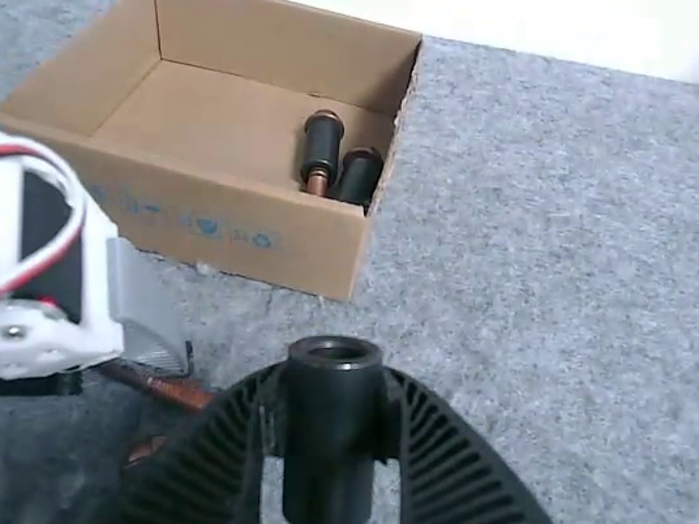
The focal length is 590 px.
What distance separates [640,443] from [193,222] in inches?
7.48

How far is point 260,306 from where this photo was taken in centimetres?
24.0

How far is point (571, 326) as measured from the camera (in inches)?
9.95

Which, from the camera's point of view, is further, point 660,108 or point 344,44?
point 660,108

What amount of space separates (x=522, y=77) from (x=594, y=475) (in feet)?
0.916

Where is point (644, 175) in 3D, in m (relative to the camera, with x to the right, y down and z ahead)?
(0.171, -0.050, 0.338)

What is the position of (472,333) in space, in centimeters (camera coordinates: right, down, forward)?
(5.1, 3.0, 24.3)

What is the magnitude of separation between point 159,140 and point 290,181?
0.233 feet

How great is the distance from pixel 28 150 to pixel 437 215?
0.205 meters

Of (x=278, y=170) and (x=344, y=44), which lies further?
(x=344, y=44)

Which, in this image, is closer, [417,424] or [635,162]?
[417,424]

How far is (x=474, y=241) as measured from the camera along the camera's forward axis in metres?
0.282

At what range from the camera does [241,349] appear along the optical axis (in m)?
0.224

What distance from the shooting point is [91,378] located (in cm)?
21.0

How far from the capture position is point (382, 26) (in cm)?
31.2

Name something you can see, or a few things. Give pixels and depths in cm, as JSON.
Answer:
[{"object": "sleeve", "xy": [327, 439], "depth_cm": 11.5}, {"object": "box", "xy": [231, 223], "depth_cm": 22.8}]

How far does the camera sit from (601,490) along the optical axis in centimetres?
20.3

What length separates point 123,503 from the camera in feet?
0.266
